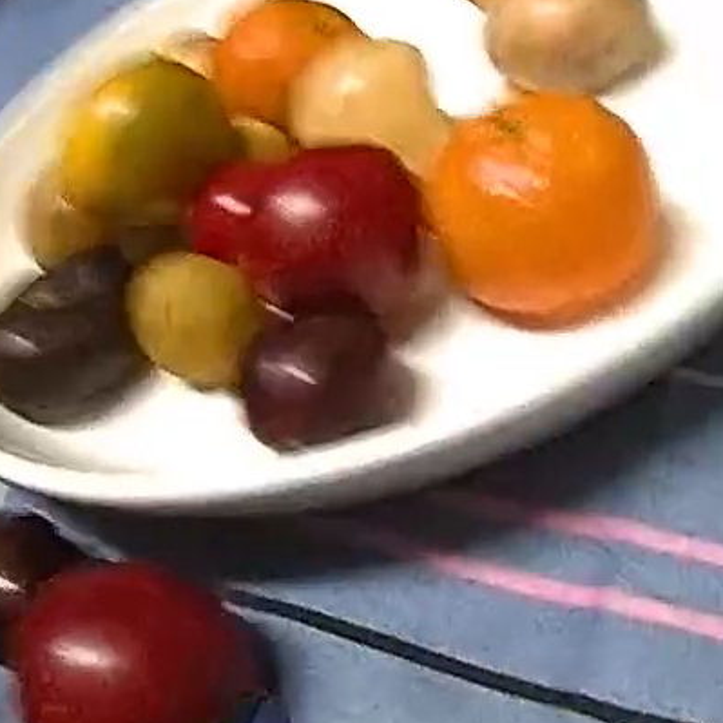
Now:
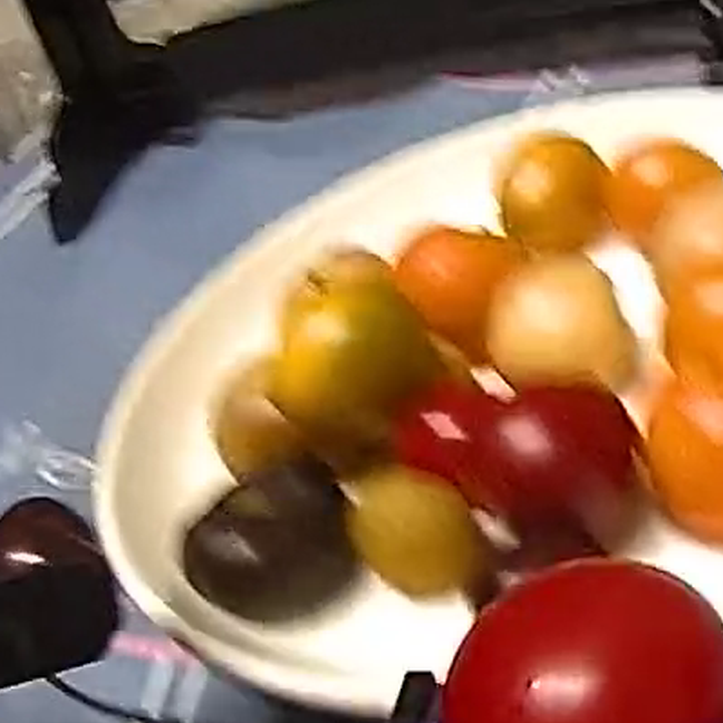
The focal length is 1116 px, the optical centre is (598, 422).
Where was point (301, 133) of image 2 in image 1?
out of view
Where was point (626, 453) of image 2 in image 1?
[412, 223]
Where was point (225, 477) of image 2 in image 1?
[25, 276]
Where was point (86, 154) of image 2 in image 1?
out of view
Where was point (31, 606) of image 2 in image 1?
moved
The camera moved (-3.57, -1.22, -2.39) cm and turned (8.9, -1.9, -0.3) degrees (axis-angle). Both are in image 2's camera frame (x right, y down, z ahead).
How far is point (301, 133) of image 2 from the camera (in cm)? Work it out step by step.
In image 1: out of view, so can't triangulate
Depth by eye ≈ 51.7 cm
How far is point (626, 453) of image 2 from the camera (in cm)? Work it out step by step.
In image 1: (412, 223)
Lens distortion: small
Without the rotation = (412, 223) rotated by (-8.9, 1.9, 0.3) degrees = (453, 398)
Shift in x = 453 - 626 = -173 px
Pixels from centre = 453 - 598 = -145 px
Depth = (focal length × move right - pixels from centre × move ahead) / shift = (1116 × (-3.57) - (-145) × (-2.39)) / (-173) = (-3984.12 - 346.55) / (-173) = -4330.67 / (-173) = 25.0 cm
